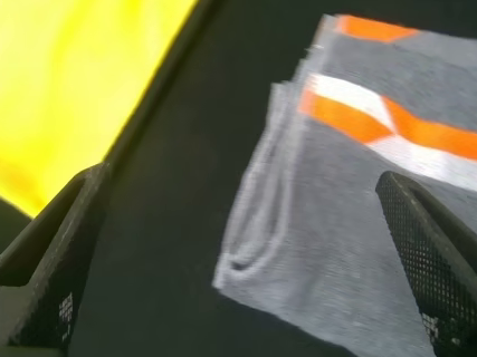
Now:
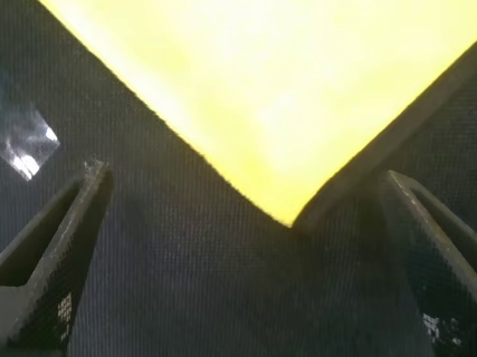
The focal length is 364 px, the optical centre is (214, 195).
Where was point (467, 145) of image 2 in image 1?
[151, 165]
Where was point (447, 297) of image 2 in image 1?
on the gripper
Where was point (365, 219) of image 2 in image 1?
[109, 220]
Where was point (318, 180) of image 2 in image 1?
hidden
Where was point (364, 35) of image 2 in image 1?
[80, 125]
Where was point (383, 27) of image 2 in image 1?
[88, 119]
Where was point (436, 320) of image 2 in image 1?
on the gripper
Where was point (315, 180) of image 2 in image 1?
hidden
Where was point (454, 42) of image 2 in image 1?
[124, 116]
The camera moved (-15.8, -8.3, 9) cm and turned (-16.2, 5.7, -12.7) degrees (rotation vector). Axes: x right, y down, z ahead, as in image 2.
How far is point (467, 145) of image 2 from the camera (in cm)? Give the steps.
Match in image 1: (151, 165)
Lens distortion: small
With the camera's turn undone = (151, 165) rotated by (16.2, -5.7, 12.7) degrees = (128, 36)
Shift in x = 128 - 467 = -339 px
Pixels from centre = 128 - 214 = -86 px
Depth = (focal length * move right - pixels from centre * move ahead) / shift = (364 * (-15.8) - (-86) * 9) / (-339) = (-5751.2 - (-774)) / (-339) = -4977.2 / (-339) = 14.7 cm
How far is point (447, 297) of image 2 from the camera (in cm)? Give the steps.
Match in image 1: it moves with the camera, so can't triangulate
Depth ~ 8.7 cm
